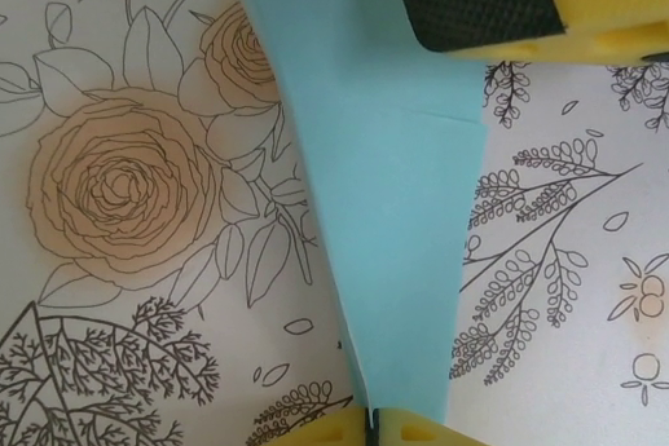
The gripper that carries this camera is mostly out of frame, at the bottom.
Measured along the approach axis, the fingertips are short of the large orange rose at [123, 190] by 3 cm.
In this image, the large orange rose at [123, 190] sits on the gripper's left.
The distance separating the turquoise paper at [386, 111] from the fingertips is 7 cm.
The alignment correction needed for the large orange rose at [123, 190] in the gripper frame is 5 cm left and 4 cm up.
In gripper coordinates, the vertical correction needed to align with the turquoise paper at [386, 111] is 5 cm up.
